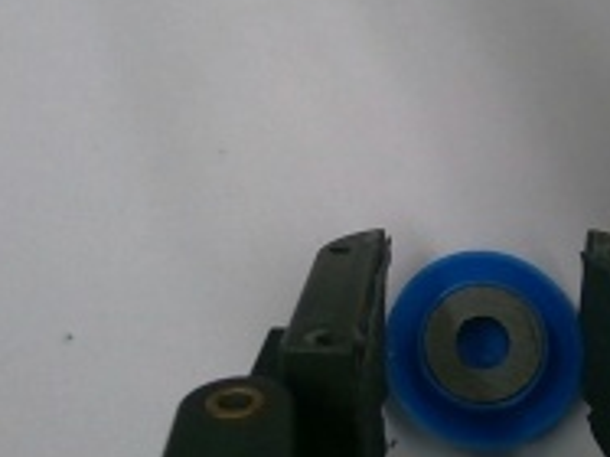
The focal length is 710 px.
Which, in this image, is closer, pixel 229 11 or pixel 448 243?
pixel 448 243

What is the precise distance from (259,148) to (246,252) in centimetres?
1.9

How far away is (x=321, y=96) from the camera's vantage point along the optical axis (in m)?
0.129

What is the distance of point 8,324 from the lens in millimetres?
123

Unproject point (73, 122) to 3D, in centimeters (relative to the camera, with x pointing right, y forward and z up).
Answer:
(-4.1, 13.5, 1.9)

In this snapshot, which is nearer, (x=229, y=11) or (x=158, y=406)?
(x=158, y=406)

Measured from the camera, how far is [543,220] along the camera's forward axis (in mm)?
114

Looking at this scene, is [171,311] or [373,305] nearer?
[373,305]

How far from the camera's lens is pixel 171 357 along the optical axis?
4.59 inches

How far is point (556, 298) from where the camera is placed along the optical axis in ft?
0.308

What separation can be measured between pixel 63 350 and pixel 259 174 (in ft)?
0.139

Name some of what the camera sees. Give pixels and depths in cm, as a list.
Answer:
- small blue disc (533,399): 10.2 cm

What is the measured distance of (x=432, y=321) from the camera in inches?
4.13

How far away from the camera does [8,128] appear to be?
13.7 cm

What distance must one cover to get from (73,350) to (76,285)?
0.036ft

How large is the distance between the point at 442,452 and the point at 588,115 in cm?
6.3

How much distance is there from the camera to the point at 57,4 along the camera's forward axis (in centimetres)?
14.5

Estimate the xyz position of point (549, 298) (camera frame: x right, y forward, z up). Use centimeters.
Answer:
(3.4, 9.6, -1.0)
